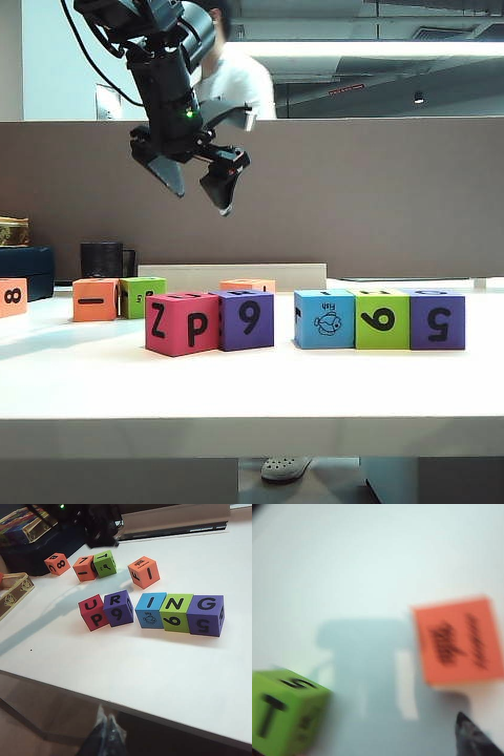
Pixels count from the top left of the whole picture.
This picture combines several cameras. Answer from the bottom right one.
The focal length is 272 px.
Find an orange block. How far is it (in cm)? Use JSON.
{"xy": [458, 642], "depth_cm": 17.4}
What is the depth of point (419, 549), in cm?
24.1
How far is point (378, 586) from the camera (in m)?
0.248
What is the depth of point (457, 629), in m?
0.175
